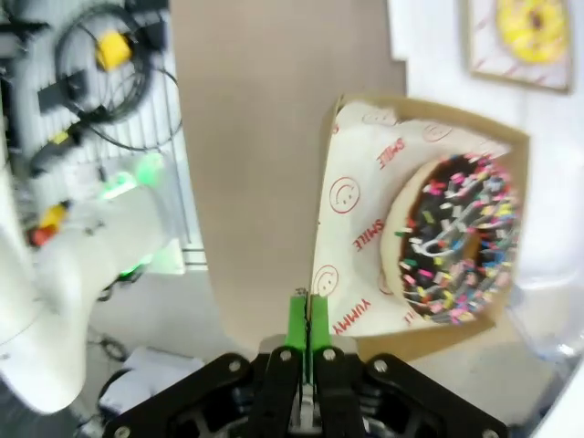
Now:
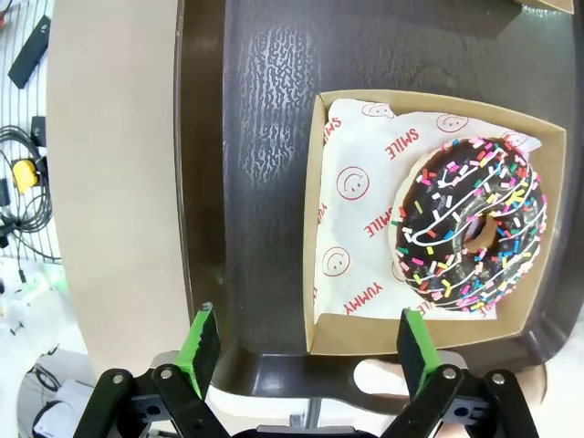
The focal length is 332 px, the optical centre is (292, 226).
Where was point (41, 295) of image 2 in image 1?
[126, 193]
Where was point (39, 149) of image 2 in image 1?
[136, 16]
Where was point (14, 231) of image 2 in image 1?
[92, 126]
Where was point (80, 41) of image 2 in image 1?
out of view
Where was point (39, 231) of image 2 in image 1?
[129, 119]
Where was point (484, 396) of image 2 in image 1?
on the gripper
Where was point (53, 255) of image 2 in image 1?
[145, 145]
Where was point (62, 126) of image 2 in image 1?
out of view
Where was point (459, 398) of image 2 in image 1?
on the gripper
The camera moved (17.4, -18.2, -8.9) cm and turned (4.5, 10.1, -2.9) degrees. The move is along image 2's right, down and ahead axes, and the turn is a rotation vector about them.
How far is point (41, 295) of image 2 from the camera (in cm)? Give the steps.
Match in image 1: (126, 193)
Lens distortion: too large to triangulate
Estimated depth: about 56.0 cm
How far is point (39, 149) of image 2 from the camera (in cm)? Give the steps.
Match in image 1: (136, 16)
Lens distortion: too large to triangulate
Estimated depth: about 50.5 cm
